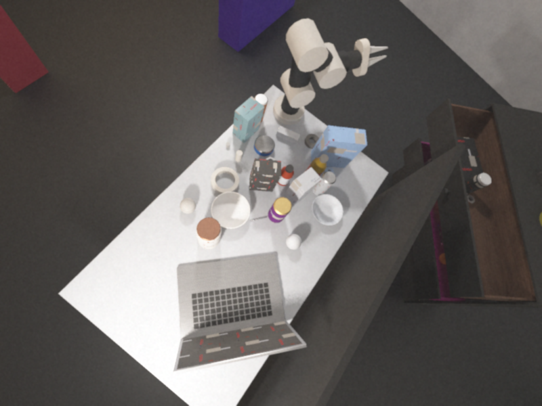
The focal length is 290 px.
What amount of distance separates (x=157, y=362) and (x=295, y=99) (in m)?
1.025

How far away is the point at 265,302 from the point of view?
3.323 ft

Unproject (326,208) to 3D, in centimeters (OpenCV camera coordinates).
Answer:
(22.7, 2.3, 117.9)

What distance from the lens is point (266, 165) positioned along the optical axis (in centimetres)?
101.4

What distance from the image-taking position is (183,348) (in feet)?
2.808

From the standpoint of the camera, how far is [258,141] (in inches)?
46.56

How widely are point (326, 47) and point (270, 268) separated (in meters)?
0.818

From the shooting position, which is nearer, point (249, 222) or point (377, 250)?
point (377, 250)

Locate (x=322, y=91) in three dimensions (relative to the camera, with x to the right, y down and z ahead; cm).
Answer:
(39.0, -85.6, 221.7)

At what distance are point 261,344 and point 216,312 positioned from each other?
0.711ft

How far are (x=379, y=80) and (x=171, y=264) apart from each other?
86.29 inches

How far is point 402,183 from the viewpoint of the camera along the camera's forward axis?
1.258 m

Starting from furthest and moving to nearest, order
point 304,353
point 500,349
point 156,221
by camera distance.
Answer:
point 500,349 → point 156,221 → point 304,353

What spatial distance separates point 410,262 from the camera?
5.822 feet

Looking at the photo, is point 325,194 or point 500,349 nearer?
point 325,194

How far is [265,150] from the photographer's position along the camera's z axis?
1.176 metres

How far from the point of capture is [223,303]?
98.5cm
